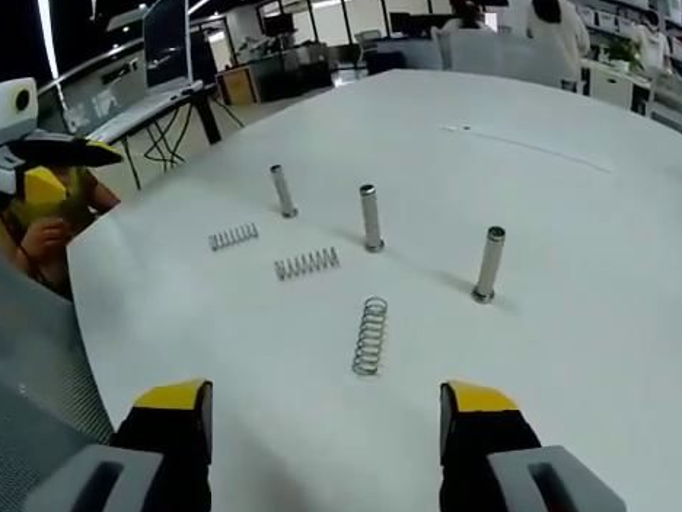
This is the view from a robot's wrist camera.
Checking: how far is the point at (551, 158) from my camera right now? ~13.7 in
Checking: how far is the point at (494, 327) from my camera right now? ~7.3 in
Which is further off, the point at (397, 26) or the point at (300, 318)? the point at (397, 26)
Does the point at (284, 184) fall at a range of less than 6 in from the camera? nope
